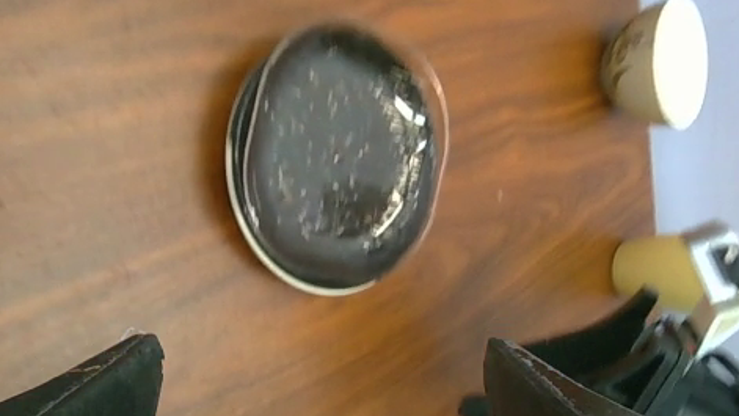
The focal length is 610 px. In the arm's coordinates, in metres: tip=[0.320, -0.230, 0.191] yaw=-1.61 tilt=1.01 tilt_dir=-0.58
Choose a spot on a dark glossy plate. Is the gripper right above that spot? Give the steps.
Dark glossy plate: pixel (336, 135)
Spot straight below the gripper: (89, 294)
Offset right in the image ≈ 0.132 m
Offset up in the image ≈ 0.085 m
Image right, in the arm's axes = (cos(yaw), sin(yaw)) = (cos(-1.61), sin(-1.61)) = (-0.039, -0.999)
Image up, in the arm's axes = (-sin(yaw), cos(yaw)) = (0.999, -0.039)
Move = offset right × image right + offset up × image up = 0.132 × (-0.039, -0.999) + 0.085 × (0.999, -0.039) = (0.080, -0.135) m
Goal = tip + move = (0.320, -0.230) + (0.080, -0.135) = (0.400, -0.365) m
Length of the move = √(0.080² + (-0.135)²) = 0.157 m
Lined up (within 0.02 m)? 0.157 ≥ 0.02, so no
